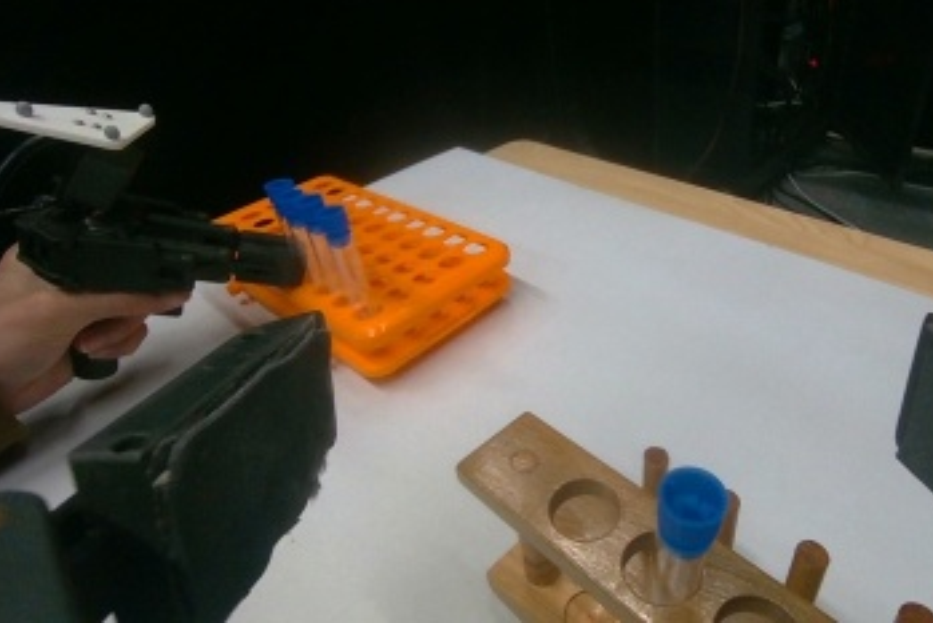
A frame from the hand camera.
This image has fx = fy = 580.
Set the gripper width for the blue cap at 691,490: how wide is it? -> 15 mm
